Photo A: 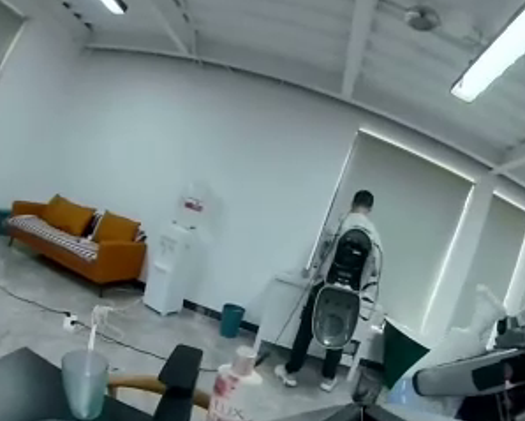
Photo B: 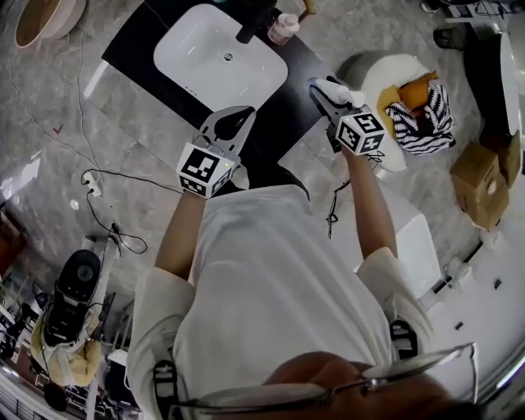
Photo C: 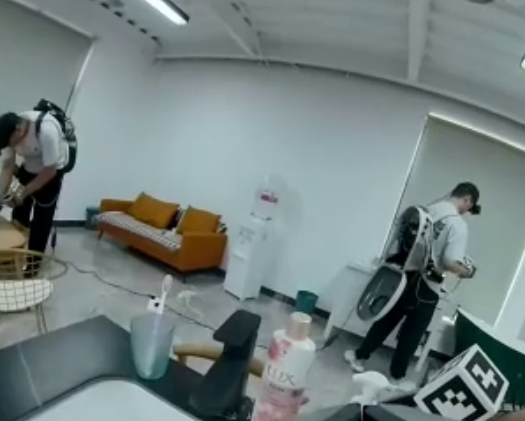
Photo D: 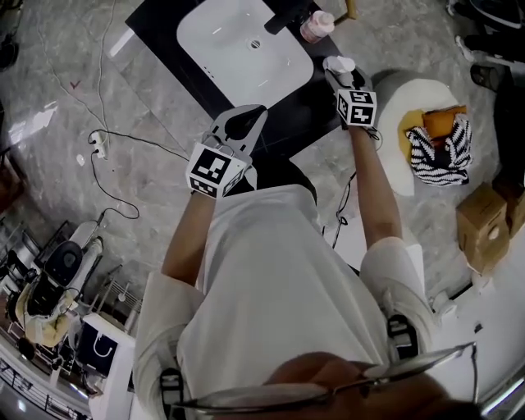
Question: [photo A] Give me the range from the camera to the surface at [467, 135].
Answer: Roughly 2.34 m.

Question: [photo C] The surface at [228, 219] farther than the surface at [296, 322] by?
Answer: The surface at [228, 219] is farther by 2.98 m.

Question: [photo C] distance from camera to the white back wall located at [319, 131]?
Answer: About 2.96 m from the camera.

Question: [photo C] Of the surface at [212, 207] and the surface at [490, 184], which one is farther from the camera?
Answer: It would be the surface at [212, 207].

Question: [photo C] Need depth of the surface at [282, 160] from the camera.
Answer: 3.10 m or so.

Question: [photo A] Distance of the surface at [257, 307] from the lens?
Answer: Maybe 2.75 m.

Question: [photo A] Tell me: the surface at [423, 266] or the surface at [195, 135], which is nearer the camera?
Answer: The surface at [423, 266] is nearer the lens.

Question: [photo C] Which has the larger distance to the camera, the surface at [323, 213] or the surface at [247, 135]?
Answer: Farther: the surface at [247, 135]

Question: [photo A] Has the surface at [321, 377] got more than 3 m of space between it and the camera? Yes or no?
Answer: no

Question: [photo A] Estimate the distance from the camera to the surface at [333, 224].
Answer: Roughly 2.81 m from the viewpoint.

